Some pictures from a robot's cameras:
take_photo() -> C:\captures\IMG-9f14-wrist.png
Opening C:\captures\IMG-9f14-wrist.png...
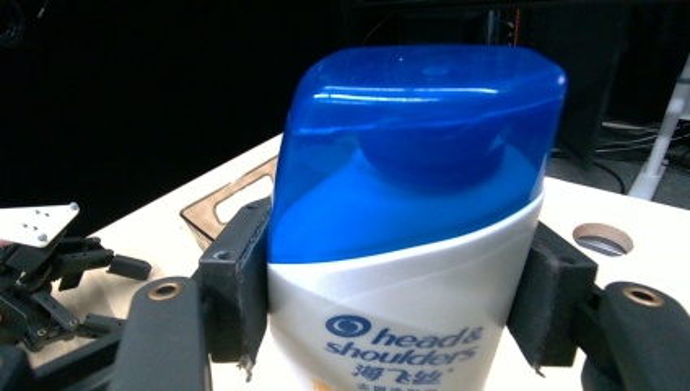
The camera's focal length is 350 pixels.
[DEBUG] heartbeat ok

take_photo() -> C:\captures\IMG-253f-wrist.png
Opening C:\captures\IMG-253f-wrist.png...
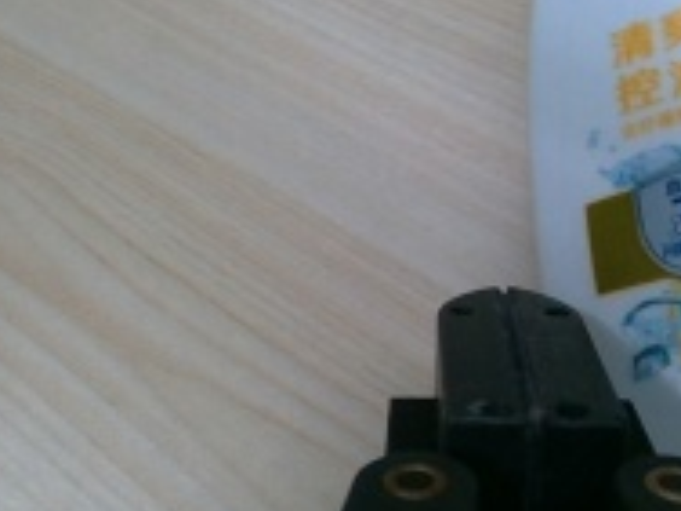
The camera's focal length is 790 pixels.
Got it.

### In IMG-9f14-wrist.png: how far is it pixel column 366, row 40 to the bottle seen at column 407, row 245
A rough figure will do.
About 1.39 m.

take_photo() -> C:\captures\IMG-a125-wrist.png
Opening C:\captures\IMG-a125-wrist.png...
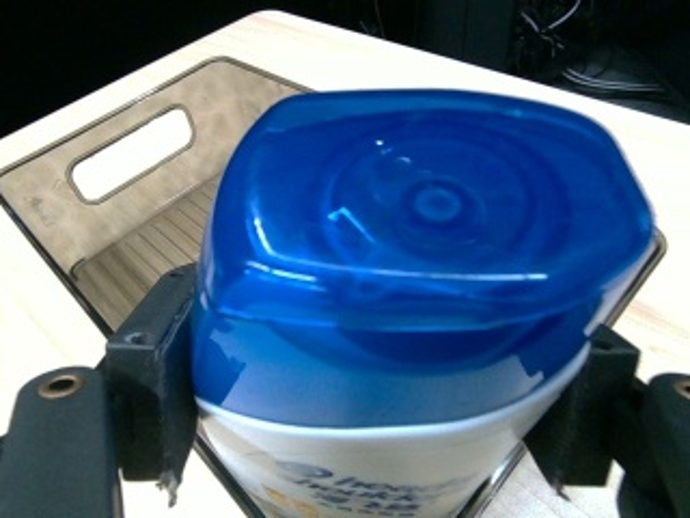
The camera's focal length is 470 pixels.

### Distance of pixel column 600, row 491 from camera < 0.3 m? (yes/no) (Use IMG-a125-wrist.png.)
Yes.

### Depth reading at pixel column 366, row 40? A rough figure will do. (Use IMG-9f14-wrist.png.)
The camera is 1.32 m from pixel column 366, row 40.

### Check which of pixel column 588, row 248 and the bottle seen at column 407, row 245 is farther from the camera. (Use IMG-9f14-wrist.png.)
pixel column 588, row 248

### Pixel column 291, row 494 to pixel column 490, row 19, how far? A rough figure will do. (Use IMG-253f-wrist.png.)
0.09 m or so.

